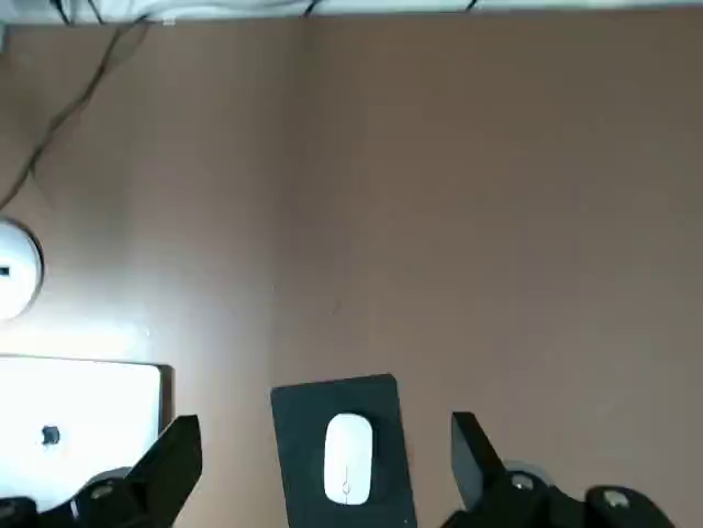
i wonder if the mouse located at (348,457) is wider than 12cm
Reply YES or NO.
NO.
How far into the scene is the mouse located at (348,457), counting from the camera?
Roughly 51.6cm.
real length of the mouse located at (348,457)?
Roughly 11.3cm.
